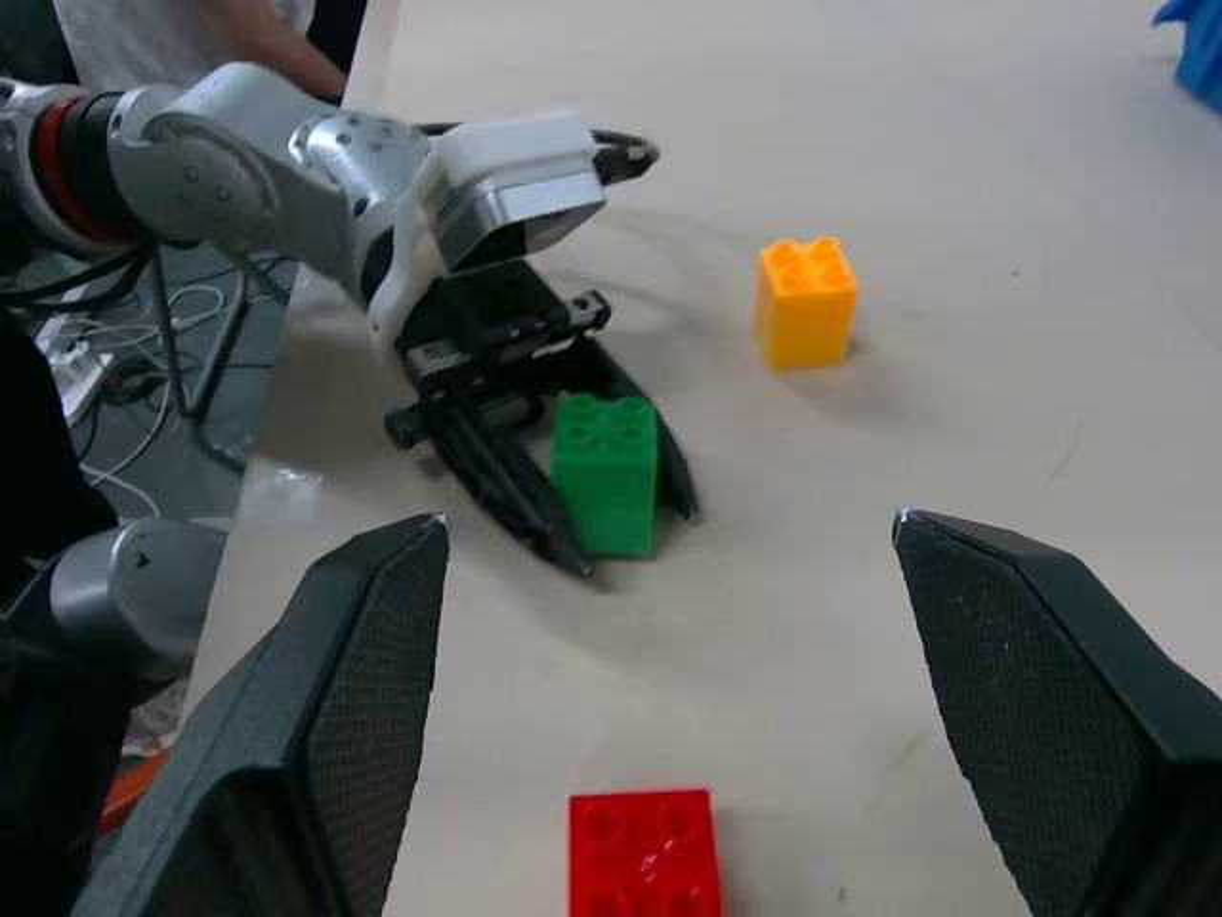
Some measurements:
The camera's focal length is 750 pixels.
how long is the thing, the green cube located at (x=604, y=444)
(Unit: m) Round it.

0.05 m

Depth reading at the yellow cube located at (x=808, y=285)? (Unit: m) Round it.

0.26 m

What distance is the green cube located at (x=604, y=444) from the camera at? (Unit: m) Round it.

0.22 m

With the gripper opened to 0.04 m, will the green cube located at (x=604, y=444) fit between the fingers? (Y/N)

Y

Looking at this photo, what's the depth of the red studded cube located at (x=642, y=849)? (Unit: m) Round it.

0.15 m

